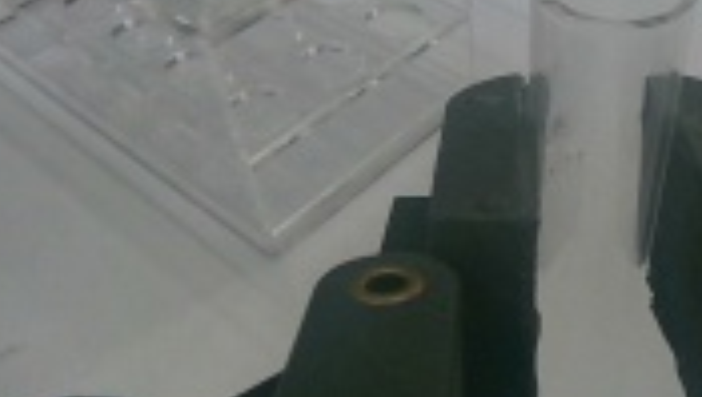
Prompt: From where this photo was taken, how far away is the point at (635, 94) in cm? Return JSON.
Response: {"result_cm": 7.5}

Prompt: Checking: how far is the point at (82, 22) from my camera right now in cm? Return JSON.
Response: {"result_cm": 26.7}

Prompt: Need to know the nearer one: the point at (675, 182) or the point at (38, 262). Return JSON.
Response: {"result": "point at (675, 182)"}

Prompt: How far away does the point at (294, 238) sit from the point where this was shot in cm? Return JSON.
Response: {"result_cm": 23.6}

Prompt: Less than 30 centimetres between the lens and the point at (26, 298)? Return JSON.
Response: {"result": true}

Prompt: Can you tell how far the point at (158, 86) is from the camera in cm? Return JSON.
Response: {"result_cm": 25.5}

